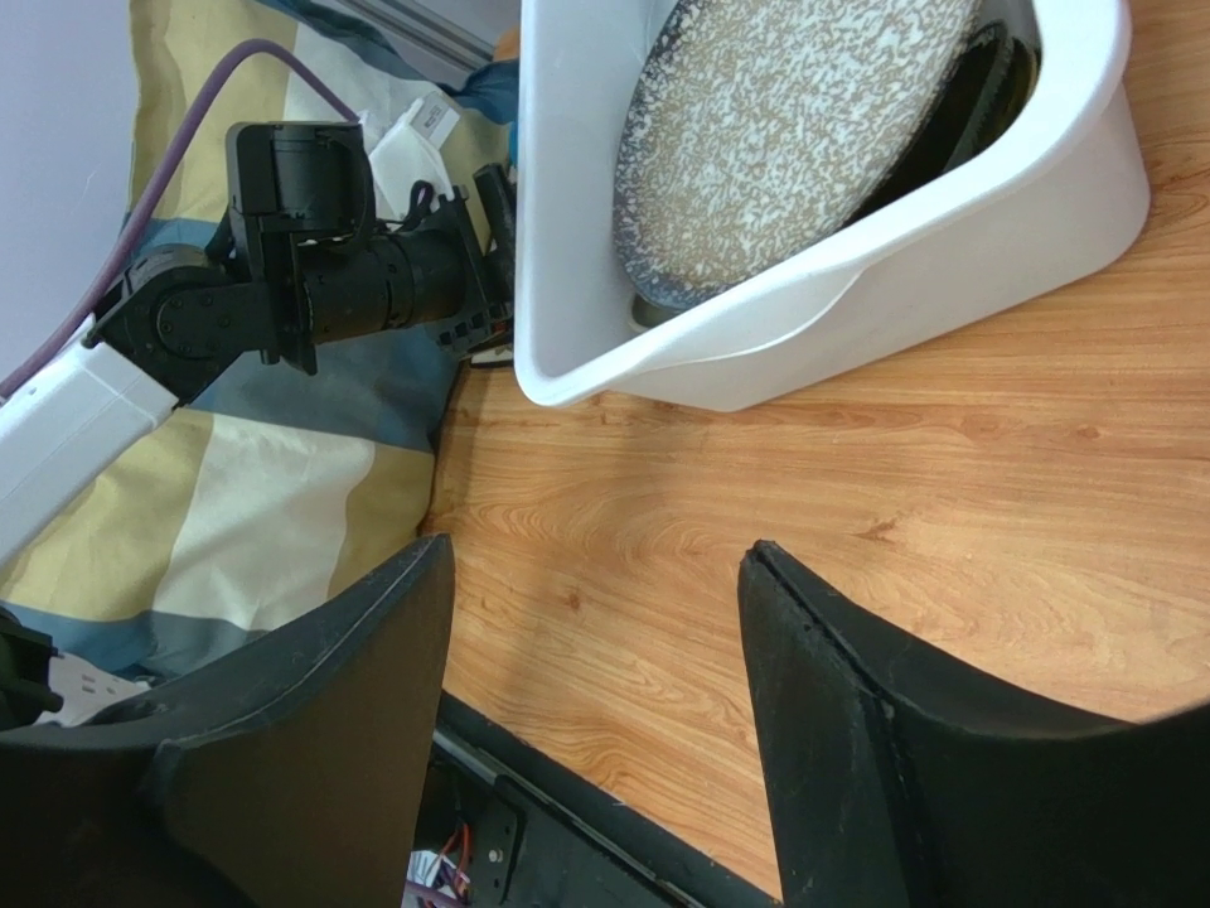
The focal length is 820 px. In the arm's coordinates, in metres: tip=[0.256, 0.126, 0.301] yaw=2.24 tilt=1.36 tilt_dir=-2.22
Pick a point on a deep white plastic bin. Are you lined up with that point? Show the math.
Deep white plastic bin: at (1022, 222)
Going straight down, the gripper lands at: (1149, 658)
Gap right in the picture ≈ 0.019 m (as if seen from straight overhead; perspective puts the point's pixel left of the landing spot)
Gap up in the picture ≈ 0.155 m
Picture right, in the arm's axes = (cos(yaw), sin(yaw)) = (cos(2.24), sin(2.24)) = (-0.620, 0.784)
Picture up, in the arm's axes = (-sin(yaw), cos(yaw)) = (-0.784, -0.620)
Move = gap right * picture right + gap up * picture up = 0.019 * (-0.620, 0.784) + 0.155 * (-0.784, -0.620) = (-0.133, -0.081) m
Target = tip + move = (0.256, 0.126) + (-0.133, -0.081) = (0.123, 0.045) m
Distance to move = sqrt((-0.133)^2 + (-0.081)^2) = 0.156 m
Lined up (within 0.02 m)? 0.156 >= 0.02, so no
